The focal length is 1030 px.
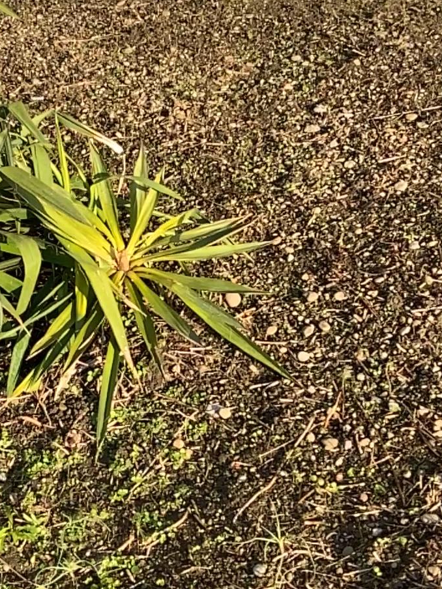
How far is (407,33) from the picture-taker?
3798 millimetres

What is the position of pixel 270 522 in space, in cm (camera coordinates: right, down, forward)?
(8, 39, 179)

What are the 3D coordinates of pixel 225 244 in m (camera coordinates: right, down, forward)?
(0.01, -0.12, 2.36)

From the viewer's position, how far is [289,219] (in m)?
2.68

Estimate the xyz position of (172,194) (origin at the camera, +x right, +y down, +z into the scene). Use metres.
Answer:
(-0.13, -0.26, 2.73)

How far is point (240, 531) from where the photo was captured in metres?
1.78

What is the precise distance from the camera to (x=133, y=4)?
4245 millimetres

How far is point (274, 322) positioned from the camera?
89.6 inches

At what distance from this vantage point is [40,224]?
226 centimetres

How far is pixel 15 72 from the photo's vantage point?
3621 mm

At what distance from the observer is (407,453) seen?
1.90 metres

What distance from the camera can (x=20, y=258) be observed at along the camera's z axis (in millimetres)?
2194
